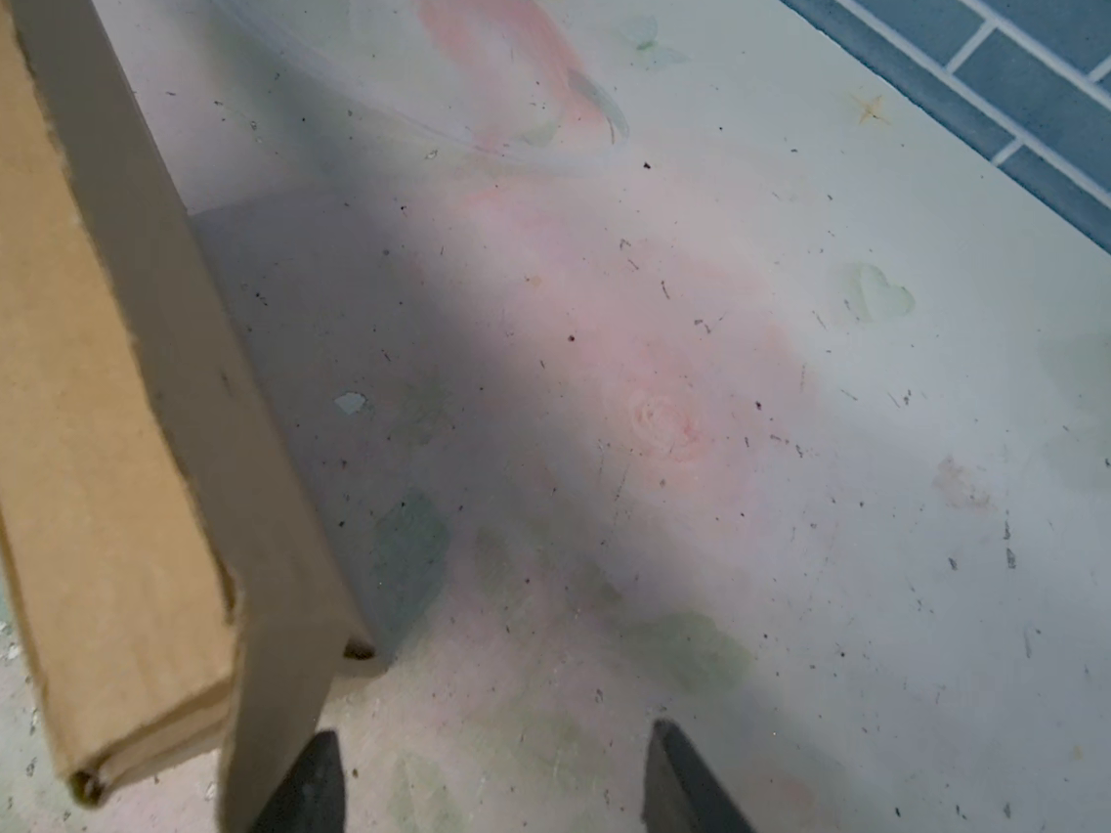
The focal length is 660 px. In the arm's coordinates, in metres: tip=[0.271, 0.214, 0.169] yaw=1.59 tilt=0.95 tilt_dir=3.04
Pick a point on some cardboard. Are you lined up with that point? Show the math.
Cardboard: pixel (64, 425)
Spot straight below the gripper: (401, 752)
Offset right in the picture ≈ -0.071 m
Offset up in the picture ≈ 0.047 m
Picture right, in the arm's axes = (cos(yaw), sin(yaw)) = (cos(1.59), sin(1.59)) = (-0.019, 1.000)
Picture up, in the arm's axes = (-sin(yaw), cos(yaw)) = (-1.000, -0.019)
Move = offset right × picture right + offset up × picture up = -0.071 × (-0.019, 1.000) + 0.047 × (-1.000, -0.019) = (-0.046, -0.072) m
Goal = tip + move = (0.271, 0.214) + (-0.046, -0.072) = (0.225, 0.142) m
Distance to move = √((-0.046)² + (-0.072)²) = 0.085 m
Lined up (within 0.02 m)? 0.085 ≥ 0.02, so no
